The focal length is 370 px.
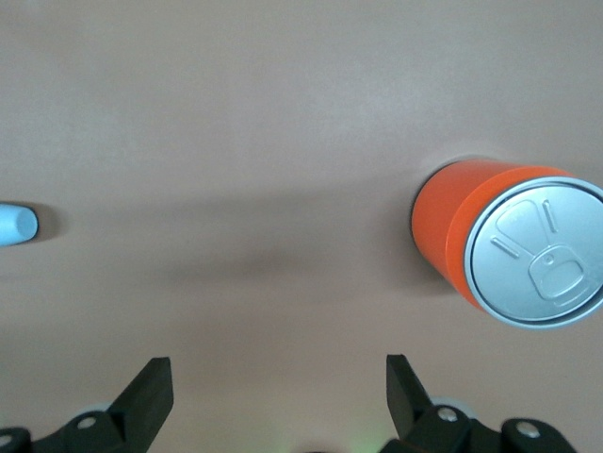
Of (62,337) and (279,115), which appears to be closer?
(279,115)

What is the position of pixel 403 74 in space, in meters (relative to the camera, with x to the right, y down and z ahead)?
(0.145, -0.223, 0.526)

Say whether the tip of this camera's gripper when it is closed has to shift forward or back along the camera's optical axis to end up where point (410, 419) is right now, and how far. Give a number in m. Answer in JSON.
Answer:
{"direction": "back", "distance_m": 0.045}

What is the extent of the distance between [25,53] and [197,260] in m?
0.403

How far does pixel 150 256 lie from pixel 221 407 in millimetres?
307

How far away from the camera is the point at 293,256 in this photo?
0.595 m

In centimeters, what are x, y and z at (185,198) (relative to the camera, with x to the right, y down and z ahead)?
(-19.0, -4.7, 58.3)

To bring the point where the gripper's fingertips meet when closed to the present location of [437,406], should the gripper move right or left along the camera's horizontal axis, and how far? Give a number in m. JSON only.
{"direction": "right", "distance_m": 0.051}

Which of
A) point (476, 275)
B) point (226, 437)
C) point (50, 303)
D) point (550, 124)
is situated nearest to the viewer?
point (476, 275)

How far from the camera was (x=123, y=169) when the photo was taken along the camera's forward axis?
577 mm

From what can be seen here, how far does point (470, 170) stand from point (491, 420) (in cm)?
47.1

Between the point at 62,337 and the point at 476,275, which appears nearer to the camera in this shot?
the point at 476,275

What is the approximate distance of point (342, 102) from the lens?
539 millimetres

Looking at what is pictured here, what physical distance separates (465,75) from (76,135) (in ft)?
1.961

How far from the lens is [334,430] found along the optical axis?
66.5 cm

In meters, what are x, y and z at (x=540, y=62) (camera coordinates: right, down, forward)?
(0.336, -0.234, 0.512)

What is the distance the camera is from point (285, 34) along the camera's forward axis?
52.3 centimetres

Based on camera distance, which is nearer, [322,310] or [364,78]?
[364,78]

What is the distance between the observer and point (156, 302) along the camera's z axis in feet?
2.054

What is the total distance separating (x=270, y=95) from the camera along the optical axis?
54.2 cm

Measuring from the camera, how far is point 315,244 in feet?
1.934

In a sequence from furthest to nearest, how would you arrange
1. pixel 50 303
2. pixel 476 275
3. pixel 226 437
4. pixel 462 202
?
pixel 226 437, pixel 50 303, pixel 462 202, pixel 476 275

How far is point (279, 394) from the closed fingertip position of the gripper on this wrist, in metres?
0.547

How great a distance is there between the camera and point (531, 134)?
53.4 centimetres

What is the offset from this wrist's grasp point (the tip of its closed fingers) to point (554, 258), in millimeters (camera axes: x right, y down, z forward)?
(267, -29, 206)

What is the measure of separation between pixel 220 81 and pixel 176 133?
104mm

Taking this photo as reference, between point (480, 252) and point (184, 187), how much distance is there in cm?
43.4
